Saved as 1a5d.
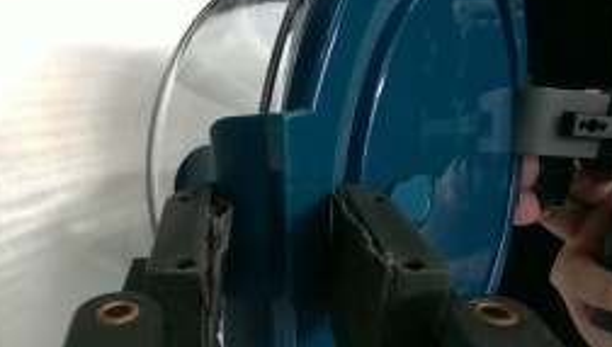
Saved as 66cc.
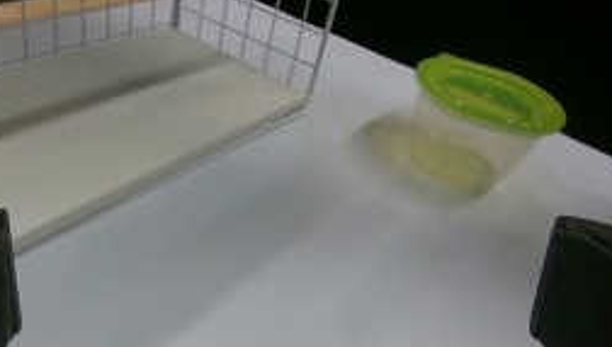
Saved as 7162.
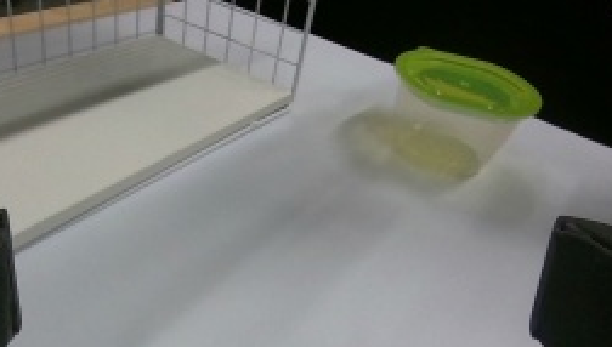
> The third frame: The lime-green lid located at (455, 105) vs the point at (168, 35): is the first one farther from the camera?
No.
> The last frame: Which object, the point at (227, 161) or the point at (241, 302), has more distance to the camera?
The point at (227, 161).
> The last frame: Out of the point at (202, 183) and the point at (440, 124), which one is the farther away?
The point at (440, 124).
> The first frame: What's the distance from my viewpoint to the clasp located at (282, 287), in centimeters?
9.9 centimetres.
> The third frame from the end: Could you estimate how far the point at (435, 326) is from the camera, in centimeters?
7.6 centimetres.
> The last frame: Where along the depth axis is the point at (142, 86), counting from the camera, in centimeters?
40.0 centimetres.
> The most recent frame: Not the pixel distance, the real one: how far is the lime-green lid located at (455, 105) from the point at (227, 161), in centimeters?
15.6 centimetres.
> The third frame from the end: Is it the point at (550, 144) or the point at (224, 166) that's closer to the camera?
The point at (224, 166).
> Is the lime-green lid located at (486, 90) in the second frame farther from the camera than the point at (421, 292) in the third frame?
Yes.
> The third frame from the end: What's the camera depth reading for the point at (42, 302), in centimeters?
31.2 centimetres.
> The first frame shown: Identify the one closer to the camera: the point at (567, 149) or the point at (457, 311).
The point at (457, 311).
